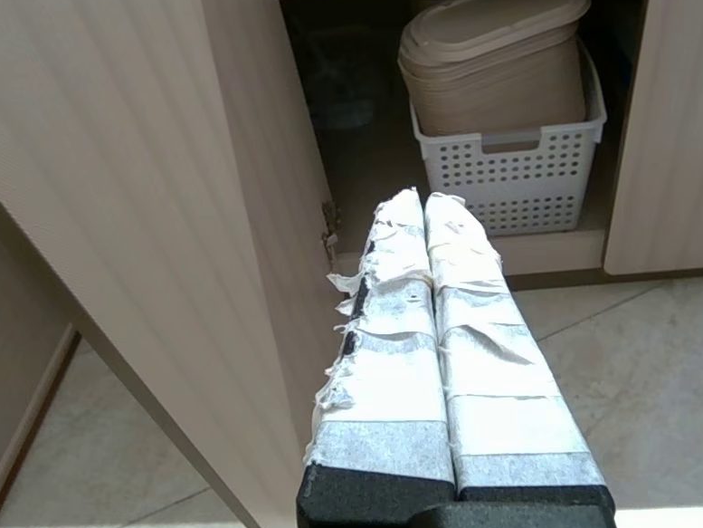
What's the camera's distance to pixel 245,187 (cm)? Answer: Roughly 52.6 centimeters
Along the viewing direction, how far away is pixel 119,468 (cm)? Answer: Roughly 83.5 centimeters
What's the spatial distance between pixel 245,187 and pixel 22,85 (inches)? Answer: Roughly 11.0 inches
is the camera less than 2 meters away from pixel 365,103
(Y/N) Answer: Y
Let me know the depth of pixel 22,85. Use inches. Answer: Roughly 9.9 inches
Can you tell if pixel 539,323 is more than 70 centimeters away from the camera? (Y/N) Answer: Y
